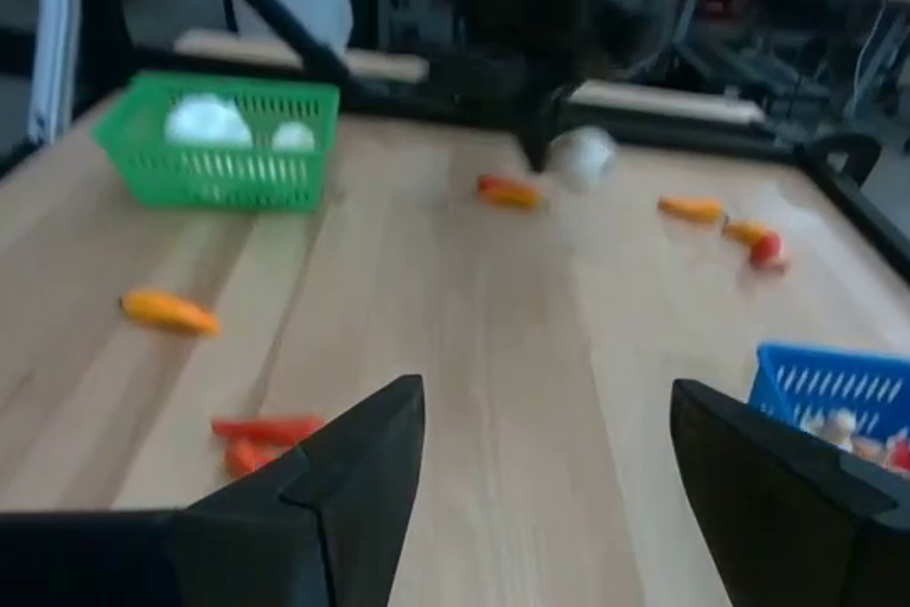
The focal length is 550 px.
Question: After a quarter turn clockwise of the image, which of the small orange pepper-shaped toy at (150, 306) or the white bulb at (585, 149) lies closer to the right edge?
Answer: the white bulb

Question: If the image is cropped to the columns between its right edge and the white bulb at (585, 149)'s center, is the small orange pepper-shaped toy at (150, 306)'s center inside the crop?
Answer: no

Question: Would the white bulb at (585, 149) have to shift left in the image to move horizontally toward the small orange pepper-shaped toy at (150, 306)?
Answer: yes

